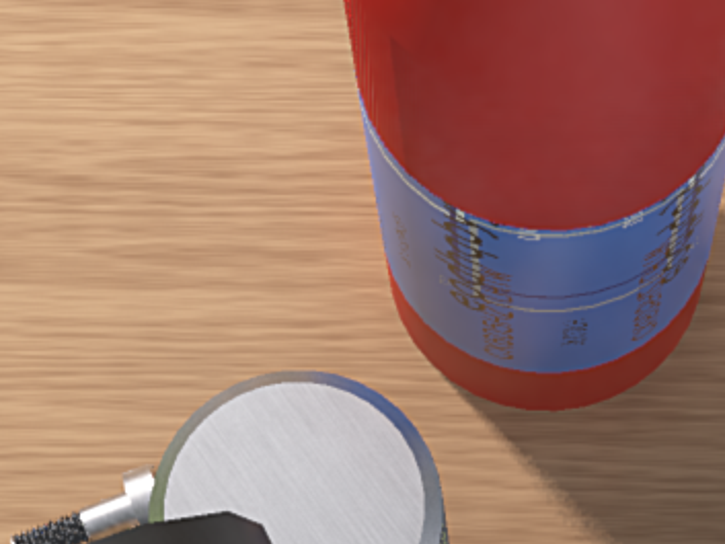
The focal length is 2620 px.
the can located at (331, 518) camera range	584 mm.
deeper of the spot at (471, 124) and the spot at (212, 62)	The spot at (212, 62).
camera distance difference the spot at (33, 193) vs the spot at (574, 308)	119 mm.
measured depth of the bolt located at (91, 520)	698 mm.
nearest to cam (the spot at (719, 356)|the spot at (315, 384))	The spot at (315, 384).
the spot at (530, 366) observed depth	671 mm.
